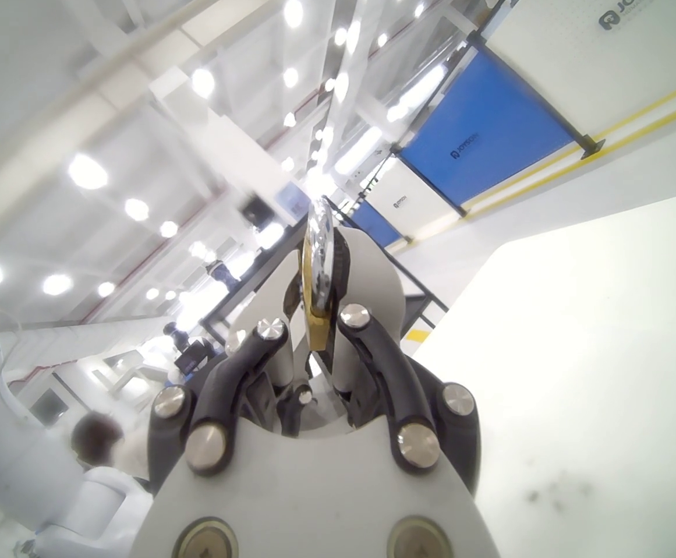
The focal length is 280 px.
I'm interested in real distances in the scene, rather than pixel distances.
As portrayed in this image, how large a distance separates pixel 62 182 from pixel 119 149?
80.0cm

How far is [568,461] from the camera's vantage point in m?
0.252

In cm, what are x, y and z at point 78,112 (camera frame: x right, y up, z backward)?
(-276.1, 176.0, -254.7)

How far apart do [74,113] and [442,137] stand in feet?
12.675

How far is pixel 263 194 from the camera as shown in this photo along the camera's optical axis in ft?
10.733

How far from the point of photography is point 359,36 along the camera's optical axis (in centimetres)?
442.1

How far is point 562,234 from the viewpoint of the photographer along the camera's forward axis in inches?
19.02

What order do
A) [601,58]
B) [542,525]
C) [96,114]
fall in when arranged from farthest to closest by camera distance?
[96,114] > [601,58] > [542,525]

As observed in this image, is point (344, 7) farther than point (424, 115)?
Yes

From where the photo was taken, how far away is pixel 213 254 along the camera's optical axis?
6407 millimetres

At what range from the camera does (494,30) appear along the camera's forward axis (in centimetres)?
168.9

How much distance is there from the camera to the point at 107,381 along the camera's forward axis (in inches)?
218.90

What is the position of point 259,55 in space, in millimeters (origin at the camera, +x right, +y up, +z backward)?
(-1194, 3409, -3882)

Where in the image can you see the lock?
(319, 283)

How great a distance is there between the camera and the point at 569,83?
1694 mm

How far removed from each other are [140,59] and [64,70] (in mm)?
776

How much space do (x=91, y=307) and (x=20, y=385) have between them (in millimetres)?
1694

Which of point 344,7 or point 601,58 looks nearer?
point 601,58
